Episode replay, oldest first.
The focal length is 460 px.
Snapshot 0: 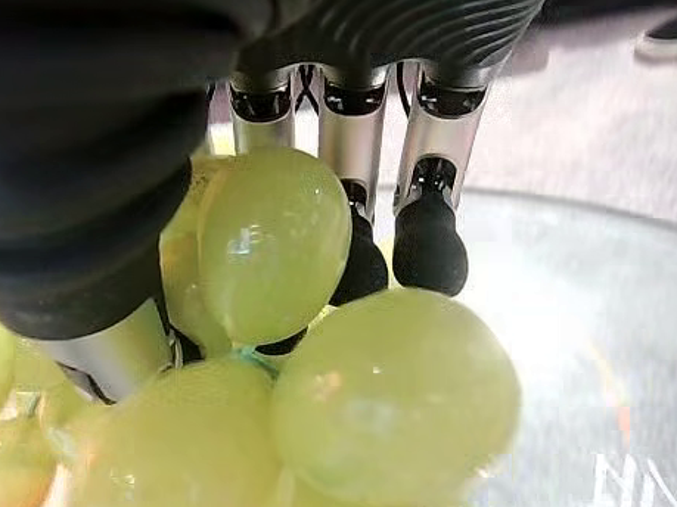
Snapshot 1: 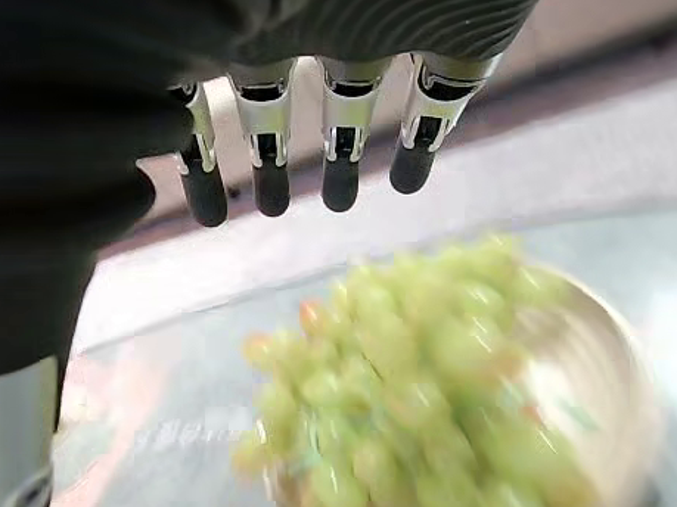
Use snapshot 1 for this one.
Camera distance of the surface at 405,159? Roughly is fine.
7 in
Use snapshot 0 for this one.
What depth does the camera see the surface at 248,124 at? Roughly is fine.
5 in
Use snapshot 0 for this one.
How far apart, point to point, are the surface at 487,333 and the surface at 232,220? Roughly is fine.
2 in
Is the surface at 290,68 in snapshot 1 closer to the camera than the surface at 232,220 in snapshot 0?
Nope
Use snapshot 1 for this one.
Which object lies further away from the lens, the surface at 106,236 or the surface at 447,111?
The surface at 447,111
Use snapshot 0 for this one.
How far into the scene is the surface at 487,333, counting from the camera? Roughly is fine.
4 in
